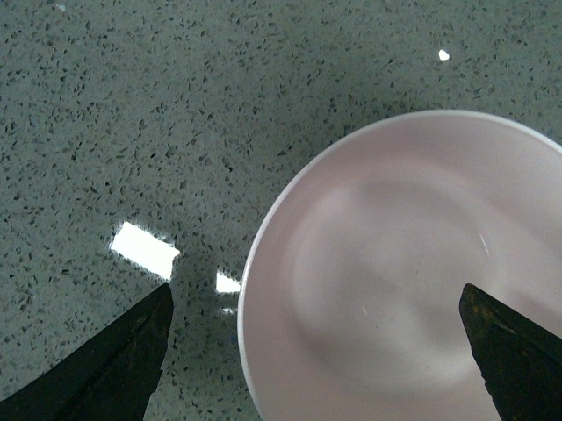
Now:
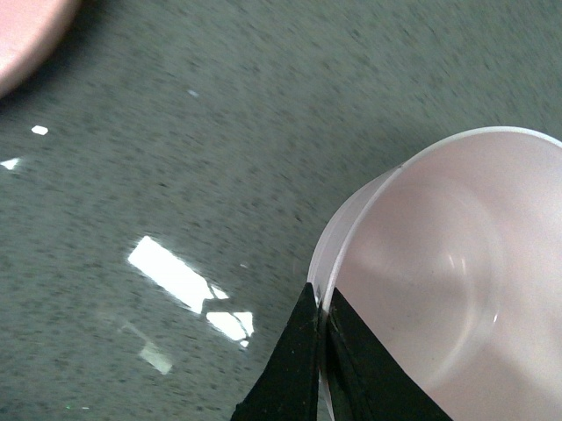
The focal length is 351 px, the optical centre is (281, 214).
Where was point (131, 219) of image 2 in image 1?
out of view
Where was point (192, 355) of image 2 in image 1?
hidden
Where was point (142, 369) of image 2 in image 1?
hidden
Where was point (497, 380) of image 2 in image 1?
hidden
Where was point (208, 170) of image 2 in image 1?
[94, 119]
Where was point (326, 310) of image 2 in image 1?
on the gripper
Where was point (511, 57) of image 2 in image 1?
out of view
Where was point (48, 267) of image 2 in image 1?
out of view
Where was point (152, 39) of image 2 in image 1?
out of view
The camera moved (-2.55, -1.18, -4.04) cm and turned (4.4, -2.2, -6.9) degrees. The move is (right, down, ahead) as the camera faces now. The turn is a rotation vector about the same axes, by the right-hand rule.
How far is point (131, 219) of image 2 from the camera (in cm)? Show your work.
Match in image 1: out of view, so can't triangulate
Depth: about 17.8 cm
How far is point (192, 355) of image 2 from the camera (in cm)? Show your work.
Match in image 1: hidden, so can't triangulate
Depth: about 17.4 cm
